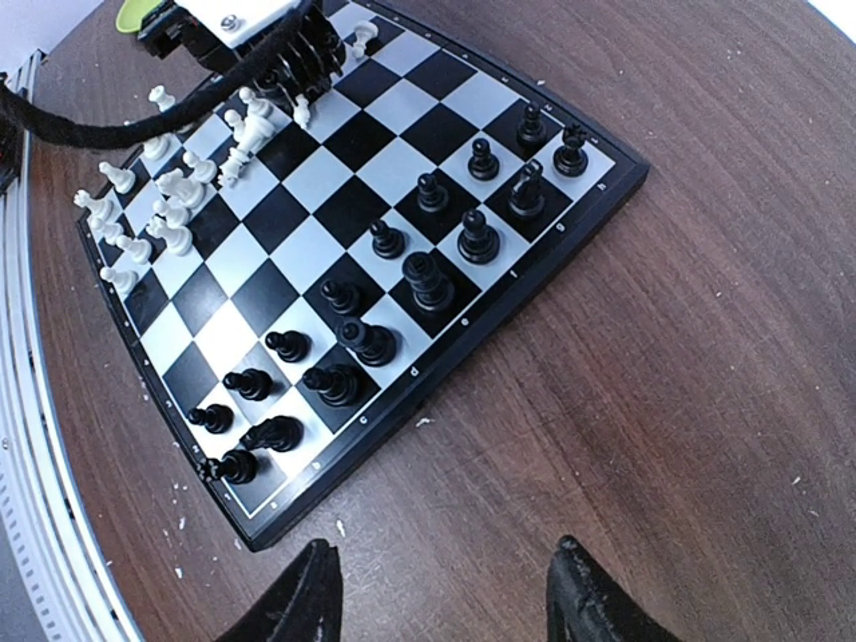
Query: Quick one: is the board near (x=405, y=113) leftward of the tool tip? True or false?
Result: True
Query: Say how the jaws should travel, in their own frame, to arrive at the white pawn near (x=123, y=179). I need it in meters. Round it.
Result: 0.22 m to the left, 0.07 m up, 0.21 m forward
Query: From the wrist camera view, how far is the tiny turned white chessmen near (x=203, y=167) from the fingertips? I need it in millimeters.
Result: 256 mm
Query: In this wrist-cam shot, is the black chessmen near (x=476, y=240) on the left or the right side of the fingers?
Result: Right
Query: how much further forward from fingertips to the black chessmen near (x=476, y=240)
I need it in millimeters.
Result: 132 mm
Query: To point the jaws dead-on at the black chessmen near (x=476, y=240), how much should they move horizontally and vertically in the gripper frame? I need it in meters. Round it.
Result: 0.02 m to the right, 0.04 m up
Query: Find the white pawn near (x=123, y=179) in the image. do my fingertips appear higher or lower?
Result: Lower
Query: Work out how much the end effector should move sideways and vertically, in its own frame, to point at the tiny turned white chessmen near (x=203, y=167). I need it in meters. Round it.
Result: 0.14 m to the left, 0.07 m up
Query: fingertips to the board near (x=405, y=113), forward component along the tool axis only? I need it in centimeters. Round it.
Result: 20 cm
